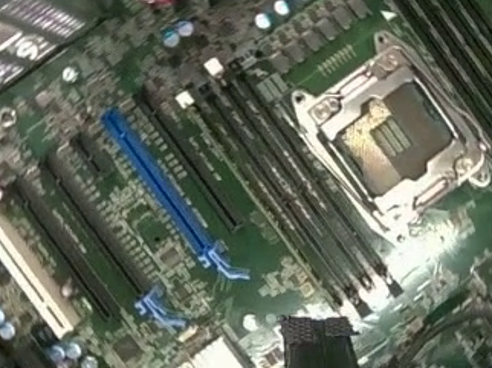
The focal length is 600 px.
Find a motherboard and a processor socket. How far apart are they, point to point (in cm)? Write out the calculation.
Motherboard: pixel (304, 122), depth ≈ 32.9 cm
Processor socket: pixel (385, 130), depth ≈ 33.2 cm
Difference across the image ≈ 4.5 cm
Depth difference = 33.2 - 32.9 = 0.3 cm
Straight-line distance = √(difference across the image² + depth difference²) = √(4.5² + 0.3²) = 4.5 cm
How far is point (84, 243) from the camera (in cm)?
32.6
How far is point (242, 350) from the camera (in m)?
0.327
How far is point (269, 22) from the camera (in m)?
0.322
